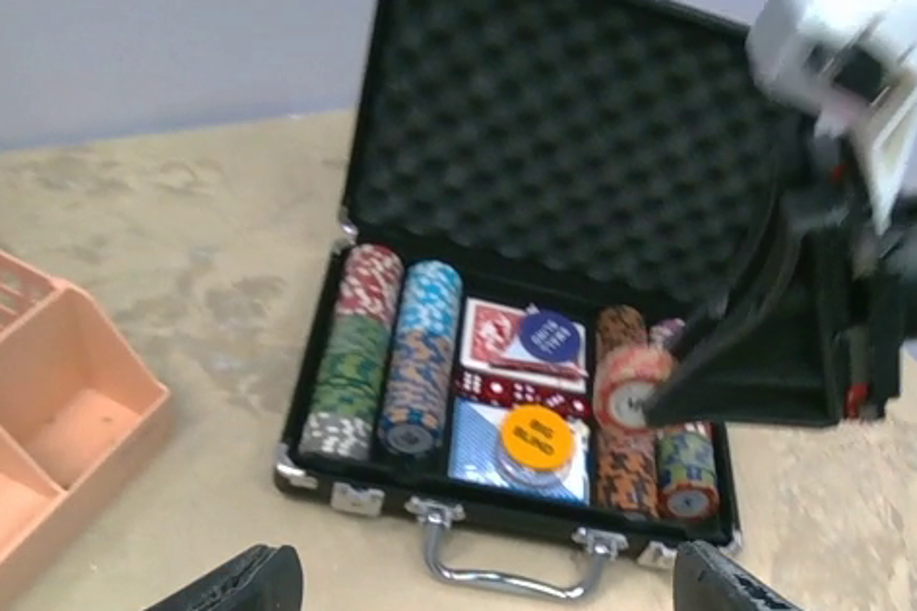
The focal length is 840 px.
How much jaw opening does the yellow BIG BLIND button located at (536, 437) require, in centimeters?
4.8
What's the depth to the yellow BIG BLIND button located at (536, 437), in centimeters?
53.7
